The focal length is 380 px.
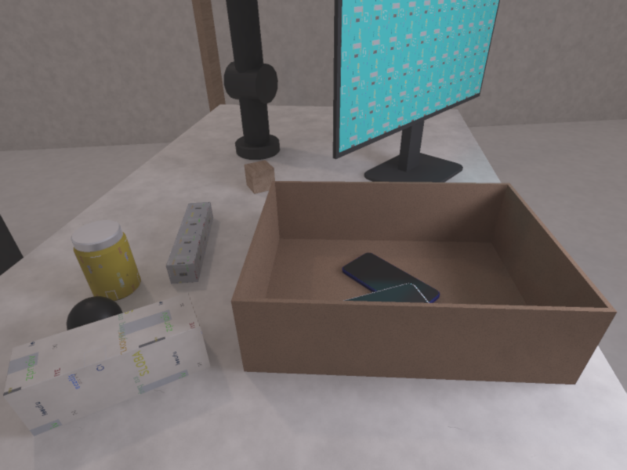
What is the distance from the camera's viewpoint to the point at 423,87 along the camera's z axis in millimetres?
838

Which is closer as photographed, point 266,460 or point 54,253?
point 266,460

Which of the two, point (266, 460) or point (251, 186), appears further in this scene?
point (251, 186)

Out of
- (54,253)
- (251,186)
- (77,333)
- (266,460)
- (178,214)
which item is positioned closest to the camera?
(266,460)

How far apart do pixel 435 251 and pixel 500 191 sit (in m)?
0.15

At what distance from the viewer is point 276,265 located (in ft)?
2.15

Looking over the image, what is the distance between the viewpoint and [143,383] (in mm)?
451

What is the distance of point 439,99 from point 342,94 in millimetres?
363

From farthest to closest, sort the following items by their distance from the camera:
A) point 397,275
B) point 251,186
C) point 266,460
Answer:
point 251,186 > point 397,275 > point 266,460

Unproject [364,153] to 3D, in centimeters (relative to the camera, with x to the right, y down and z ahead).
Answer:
(14.5, -23.1, 108.4)

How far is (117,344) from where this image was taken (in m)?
0.43

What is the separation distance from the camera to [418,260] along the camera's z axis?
2.169ft

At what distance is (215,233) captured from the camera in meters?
0.75

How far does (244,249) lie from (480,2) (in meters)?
0.77

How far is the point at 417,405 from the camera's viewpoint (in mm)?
440

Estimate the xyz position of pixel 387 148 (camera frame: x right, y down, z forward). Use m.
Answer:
(0.214, -0.250, 1.110)

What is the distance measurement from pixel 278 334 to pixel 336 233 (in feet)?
1.00

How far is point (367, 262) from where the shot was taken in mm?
645

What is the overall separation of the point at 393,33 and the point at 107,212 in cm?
67.9

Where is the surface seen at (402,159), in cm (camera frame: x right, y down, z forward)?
(21.8, -18.5, 94.0)

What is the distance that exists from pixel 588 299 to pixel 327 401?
31.5cm

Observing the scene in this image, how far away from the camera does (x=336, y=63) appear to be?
2.041 feet
